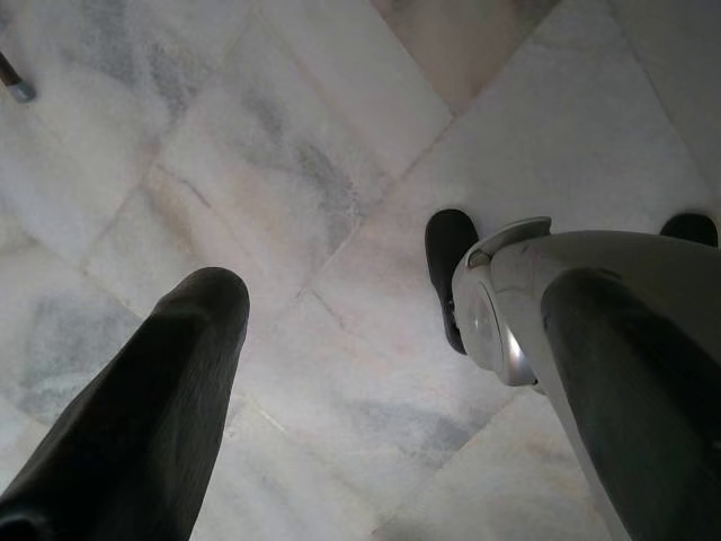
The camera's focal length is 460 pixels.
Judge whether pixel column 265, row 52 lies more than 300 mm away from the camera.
Yes.
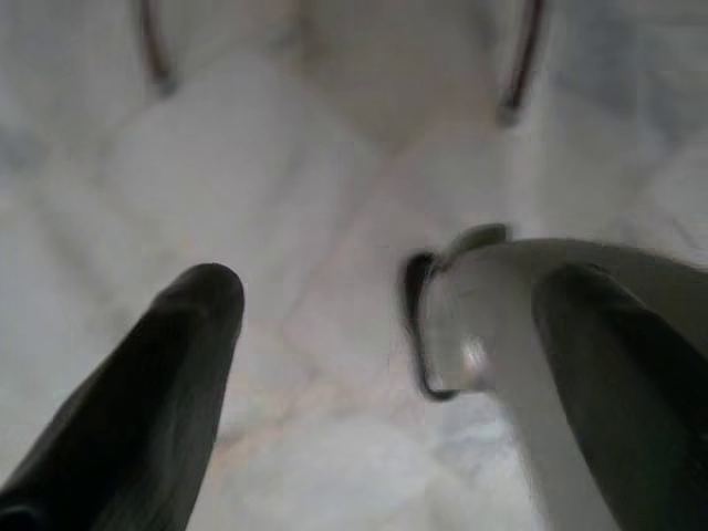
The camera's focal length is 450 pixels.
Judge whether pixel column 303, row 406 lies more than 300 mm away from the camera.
Yes.
